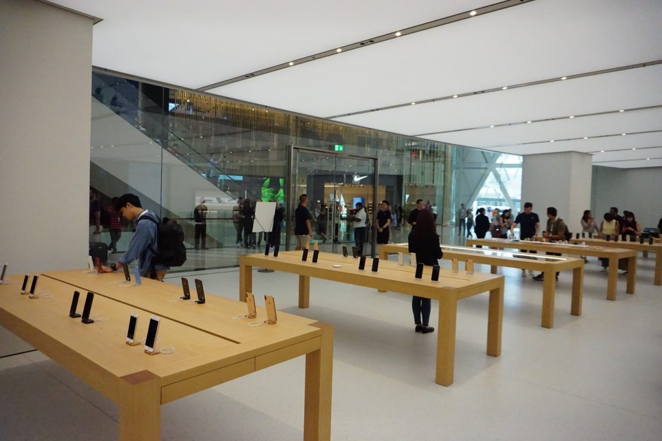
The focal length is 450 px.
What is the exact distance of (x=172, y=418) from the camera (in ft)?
9.60

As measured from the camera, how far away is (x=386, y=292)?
7.48 metres

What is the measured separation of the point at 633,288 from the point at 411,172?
6745 mm

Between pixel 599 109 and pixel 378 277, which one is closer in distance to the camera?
pixel 378 277

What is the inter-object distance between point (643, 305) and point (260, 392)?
21.5 ft

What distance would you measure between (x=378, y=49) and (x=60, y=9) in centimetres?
319

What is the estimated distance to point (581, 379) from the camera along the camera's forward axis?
381 cm

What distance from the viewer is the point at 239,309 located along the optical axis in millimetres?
2777

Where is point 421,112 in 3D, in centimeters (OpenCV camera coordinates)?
(162, -195, 804)

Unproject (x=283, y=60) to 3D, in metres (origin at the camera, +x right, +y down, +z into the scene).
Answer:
(-0.59, -1.96, 5.50)

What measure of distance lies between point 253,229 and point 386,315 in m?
3.63

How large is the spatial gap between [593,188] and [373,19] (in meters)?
20.4

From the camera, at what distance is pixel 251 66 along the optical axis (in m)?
5.75

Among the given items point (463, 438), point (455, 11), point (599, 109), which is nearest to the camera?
point (463, 438)

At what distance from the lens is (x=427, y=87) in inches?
251

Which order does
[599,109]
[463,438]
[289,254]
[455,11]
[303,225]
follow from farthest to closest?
[303,225], [599,109], [289,254], [455,11], [463,438]

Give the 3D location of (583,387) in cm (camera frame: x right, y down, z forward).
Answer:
(206, 136, 363)

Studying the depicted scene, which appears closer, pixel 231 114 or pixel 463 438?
pixel 463 438

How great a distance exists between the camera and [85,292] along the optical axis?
10.2 feet

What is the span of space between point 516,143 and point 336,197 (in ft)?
16.0

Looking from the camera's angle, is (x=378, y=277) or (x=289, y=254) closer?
(x=378, y=277)

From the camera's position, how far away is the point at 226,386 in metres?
3.47

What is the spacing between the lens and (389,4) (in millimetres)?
3812
